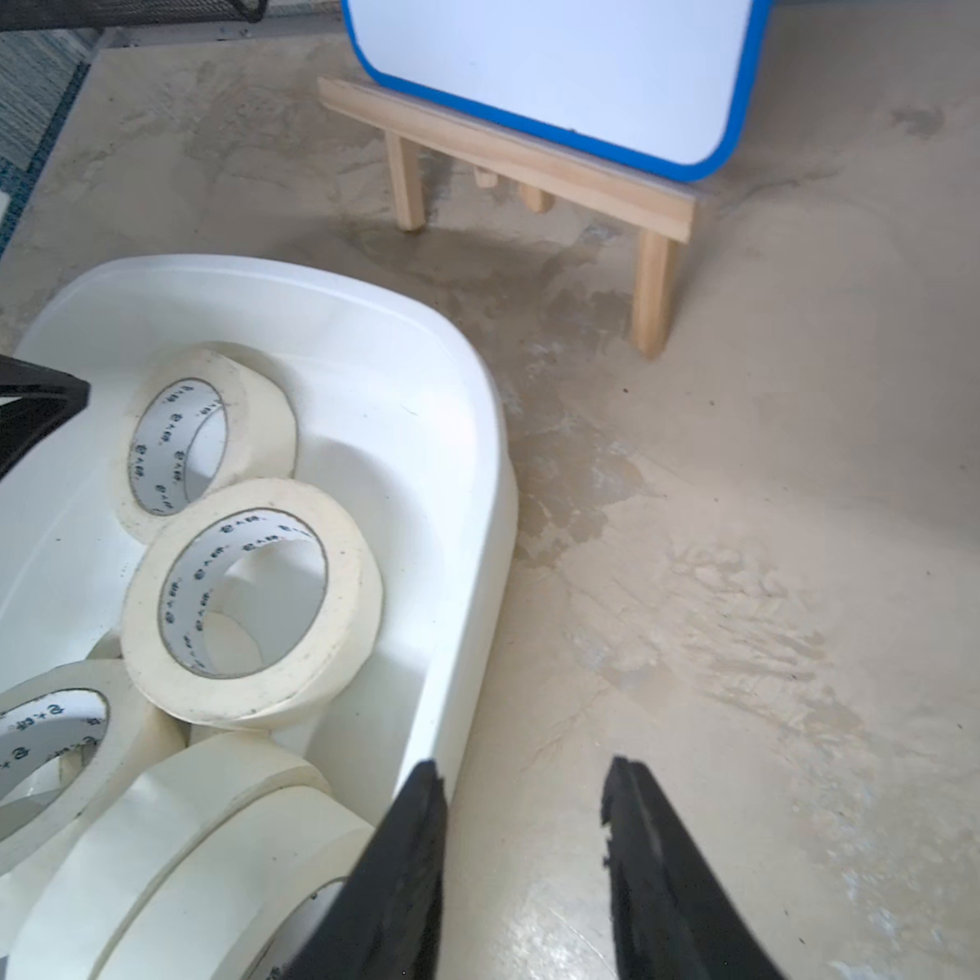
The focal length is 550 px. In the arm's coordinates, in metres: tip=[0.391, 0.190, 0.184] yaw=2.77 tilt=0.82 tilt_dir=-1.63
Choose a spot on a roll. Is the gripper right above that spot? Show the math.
Roll: at (219, 692)
Going straight down, the gripper lands at: (648, 724)
Gap right in the picture ≈ -0.183 m
Gap up in the picture ≈ 0.010 m
Picture right, in the arm's axes = (cos(yaw), sin(yaw)) = (cos(2.77), sin(2.77)) = (-0.932, 0.363)
Picture up, in the arm's axes = (-sin(yaw), cos(yaw)) = (-0.363, -0.932)
Move = gap right · picture right + gap up · picture up = -0.183 · (-0.932, 0.363) + 0.010 · (-0.363, -0.932) = (0.167, -0.076) m
New position = tip + move = (0.391, 0.190) + (0.167, -0.076) = (0.558, 0.114) m
Length of the move = √(0.167² + (-0.076)²) = 0.183 m
Lined up (within 0.02 m)? 0.183 ≥ 0.02, so no
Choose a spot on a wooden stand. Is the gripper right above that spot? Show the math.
Wooden stand: at (550, 171)
Going straight down, the gripper lands at: (648, 724)
Gap right in the picture ≈ -0.017 m
Gap up in the picture ≈ 0.204 m
Picture right, in the arm's axes = (cos(yaw), sin(yaw)) = (cos(2.77), sin(2.77)) = (-0.932, 0.363)
Picture up, in the arm's axes = (-sin(yaw), cos(yaw)) = (-0.363, -0.932)
Move = gap right · picture right + gap up · picture up = -0.017 · (-0.932, 0.363) + 0.204 · (-0.363, -0.932) = (-0.058, -0.196) m
New position = tip + move = (0.391, 0.190) + (-0.058, -0.196) = (0.333, -0.006) m
Length of the move = √((-0.058)² + (-0.196)²) = 0.204 m
Lined up (within 0.02 m)? 0.204 ≥ 0.02, so no
